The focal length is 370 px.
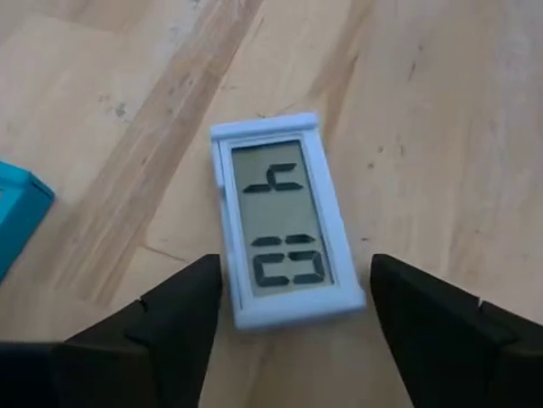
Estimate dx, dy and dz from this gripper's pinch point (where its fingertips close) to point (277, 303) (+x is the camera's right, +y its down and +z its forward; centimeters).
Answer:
(-0.6, 0.6, -1.5)

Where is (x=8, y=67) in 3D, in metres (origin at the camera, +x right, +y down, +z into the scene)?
(-0.106, -0.055, 0.143)

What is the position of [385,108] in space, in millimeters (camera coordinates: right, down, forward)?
(43, -36, 140)

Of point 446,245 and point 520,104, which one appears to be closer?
point 446,245

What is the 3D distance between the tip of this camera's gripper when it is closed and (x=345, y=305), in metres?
0.020

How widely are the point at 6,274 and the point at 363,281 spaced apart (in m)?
0.110

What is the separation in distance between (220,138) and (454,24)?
0.119 meters

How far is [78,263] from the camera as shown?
0.367 feet

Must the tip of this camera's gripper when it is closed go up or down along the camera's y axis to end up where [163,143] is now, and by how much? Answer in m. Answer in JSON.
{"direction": "up", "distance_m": 0.041}

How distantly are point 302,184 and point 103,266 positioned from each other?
0.066 m

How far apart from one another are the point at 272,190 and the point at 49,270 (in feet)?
0.240

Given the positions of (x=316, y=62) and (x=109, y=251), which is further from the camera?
(x=316, y=62)

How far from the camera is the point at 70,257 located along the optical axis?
4.43 inches

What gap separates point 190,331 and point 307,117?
7.3 centimetres

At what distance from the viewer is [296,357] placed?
0.338ft

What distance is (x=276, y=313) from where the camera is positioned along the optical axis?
0.308ft

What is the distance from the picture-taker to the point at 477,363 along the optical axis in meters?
0.061

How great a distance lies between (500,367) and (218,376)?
70 millimetres

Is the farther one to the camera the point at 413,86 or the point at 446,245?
the point at 413,86

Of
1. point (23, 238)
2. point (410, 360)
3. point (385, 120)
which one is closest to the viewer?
point (410, 360)

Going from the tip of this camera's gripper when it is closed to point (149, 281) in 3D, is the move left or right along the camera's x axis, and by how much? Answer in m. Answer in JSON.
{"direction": "left", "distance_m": 0.044}

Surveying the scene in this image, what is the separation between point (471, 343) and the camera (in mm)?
63

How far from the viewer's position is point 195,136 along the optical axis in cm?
13.2

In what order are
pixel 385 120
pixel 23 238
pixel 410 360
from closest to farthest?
pixel 410 360, pixel 23 238, pixel 385 120

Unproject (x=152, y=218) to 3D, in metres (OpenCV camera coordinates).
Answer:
(-0.039, 0.005, 0.119)

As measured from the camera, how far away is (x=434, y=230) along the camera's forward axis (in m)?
0.120

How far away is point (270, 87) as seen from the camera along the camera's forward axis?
14.2 centimetres
